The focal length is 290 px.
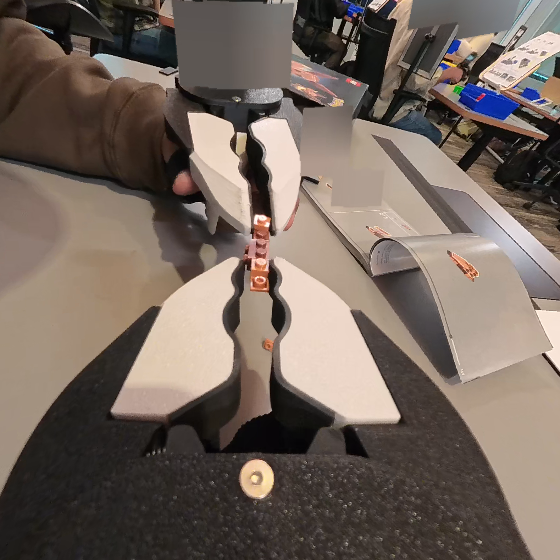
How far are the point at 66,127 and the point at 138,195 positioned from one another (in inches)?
3.28

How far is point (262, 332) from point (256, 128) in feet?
0.48

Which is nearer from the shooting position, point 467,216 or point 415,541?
point 415,541

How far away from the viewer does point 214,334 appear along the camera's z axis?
0.08 m

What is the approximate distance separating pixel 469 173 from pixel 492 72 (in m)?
1.38

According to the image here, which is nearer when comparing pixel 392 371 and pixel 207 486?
pixel 207 486

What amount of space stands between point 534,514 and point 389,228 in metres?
0.29

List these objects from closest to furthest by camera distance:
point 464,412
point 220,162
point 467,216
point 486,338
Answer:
point 220,162
point 464,412
point 486,338
point 467,216

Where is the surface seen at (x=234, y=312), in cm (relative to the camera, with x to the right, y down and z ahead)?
(-1.7, 1.2, 10.1)

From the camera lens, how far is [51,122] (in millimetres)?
247

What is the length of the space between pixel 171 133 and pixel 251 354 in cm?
15.7

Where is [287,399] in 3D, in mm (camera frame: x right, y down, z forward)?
(1, 29, 71)

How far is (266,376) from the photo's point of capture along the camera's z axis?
8.03 inches

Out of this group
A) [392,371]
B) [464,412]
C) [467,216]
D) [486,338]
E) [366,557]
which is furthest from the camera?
[467,216]

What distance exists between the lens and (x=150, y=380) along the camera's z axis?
0.07m

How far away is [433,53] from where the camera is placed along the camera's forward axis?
5.172ft

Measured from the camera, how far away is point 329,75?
0.57m

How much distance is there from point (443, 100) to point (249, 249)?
2.52 meters

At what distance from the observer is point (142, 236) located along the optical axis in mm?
253

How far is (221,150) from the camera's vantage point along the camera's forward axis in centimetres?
15.9

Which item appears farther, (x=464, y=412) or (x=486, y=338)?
(x=486, y=338)

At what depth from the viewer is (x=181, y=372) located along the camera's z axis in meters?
0.07

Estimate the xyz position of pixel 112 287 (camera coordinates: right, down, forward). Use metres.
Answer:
(-0.130, 0.006, 0.210)
